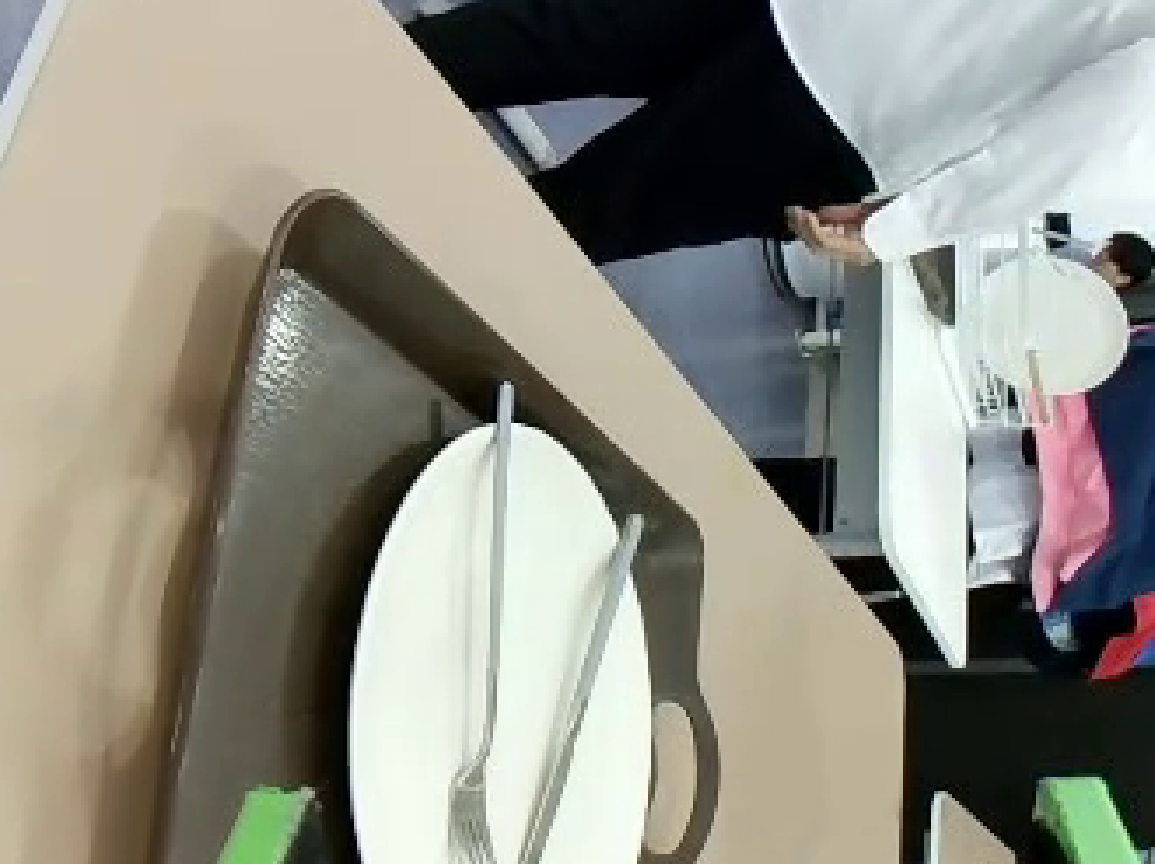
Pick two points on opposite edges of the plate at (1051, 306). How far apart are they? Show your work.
Physical span: about 23.7 cm
Edges: (981, 323), (1125, 323)
Span in pixels = 1125 - 981 = 144 px
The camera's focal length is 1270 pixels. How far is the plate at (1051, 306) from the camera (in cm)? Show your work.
Depth = focal length * physical span / span in pixels = 1270 * 23.7 / 144 = 209.0 cm
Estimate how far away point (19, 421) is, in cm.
31.5
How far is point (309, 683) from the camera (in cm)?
41.9
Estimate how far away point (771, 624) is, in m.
0.910
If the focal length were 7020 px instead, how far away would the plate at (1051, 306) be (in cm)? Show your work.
Depth = focal length * physical span / span in pixels = 7020 * 23.7 / 144 = 1155.4 cm
